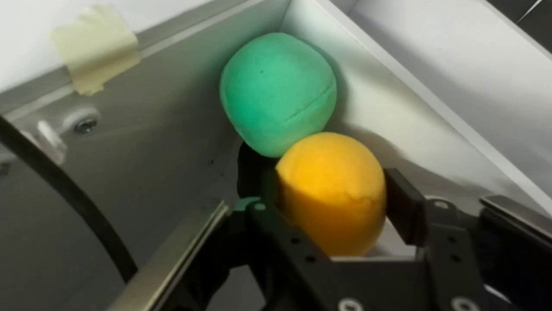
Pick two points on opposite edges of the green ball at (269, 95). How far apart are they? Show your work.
Physical size: about 6.1 cm
Edge pixels: (230, 121), (326, 60)
Size in the image = sqrt((326 - 230)^2 + (121 - 60)^2) = 114 px
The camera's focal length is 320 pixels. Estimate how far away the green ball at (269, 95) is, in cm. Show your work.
Distance = focal length * physical size / size in the image = 320 * 6.1 / 114 = 17.1 cm
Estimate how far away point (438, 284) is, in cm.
7.6
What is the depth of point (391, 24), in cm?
25.9
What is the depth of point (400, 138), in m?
0.174
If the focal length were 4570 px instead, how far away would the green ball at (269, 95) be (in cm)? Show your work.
Distance = focal length * physical size / size in the image = 4570 * 6.1 / 114 = 244.5 cm
